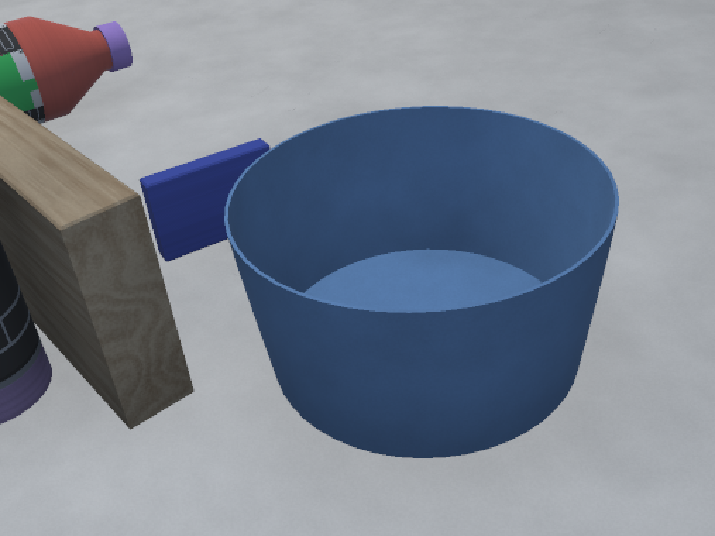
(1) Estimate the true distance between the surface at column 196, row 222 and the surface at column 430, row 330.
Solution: ~18.1 centimeters
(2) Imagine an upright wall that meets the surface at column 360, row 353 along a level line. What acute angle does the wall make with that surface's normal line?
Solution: ~84 deg
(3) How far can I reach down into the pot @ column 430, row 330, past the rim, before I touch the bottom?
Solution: ~6.7 centimeters
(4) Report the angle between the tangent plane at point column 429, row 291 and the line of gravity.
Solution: ~90 deg
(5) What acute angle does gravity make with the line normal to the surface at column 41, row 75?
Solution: ~78 deg
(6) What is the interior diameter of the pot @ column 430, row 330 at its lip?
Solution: ~13.2 centimeters
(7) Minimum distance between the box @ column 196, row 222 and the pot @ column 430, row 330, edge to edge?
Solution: ~5.2 centimeters
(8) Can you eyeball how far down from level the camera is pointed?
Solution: ~36 deg
